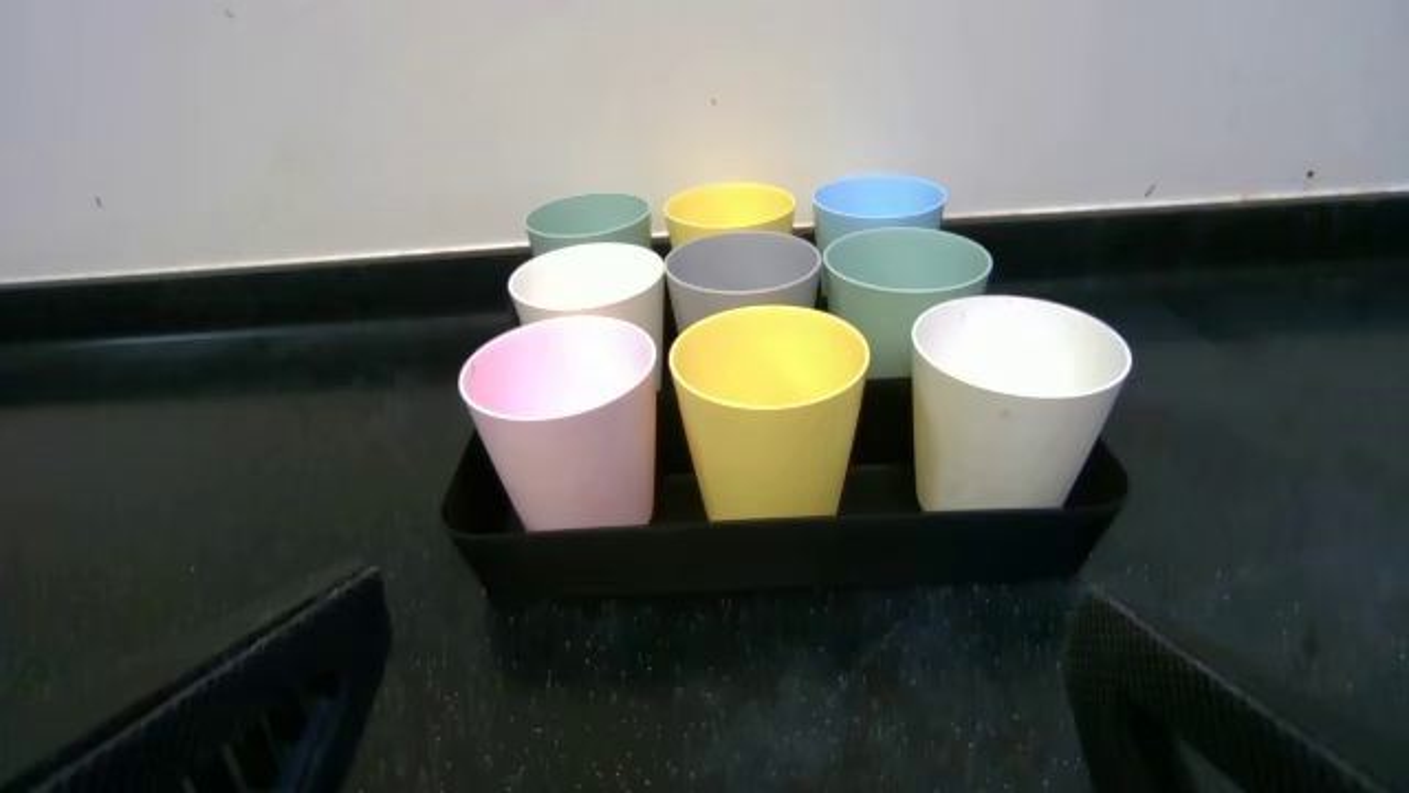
[request] Scanning the photo from left to right, which object comes up first: the white cup located at column 1020, row 360 or the pink cup located at column 555, row 382?
[reply] the pink cup
[request] To list the pink cup located at column 555, row 382 ahead of the white cup located at column 1020, row 360 when naming things across the image from one edge to the other, which edge, right or left, do you begin at?
[reply] left
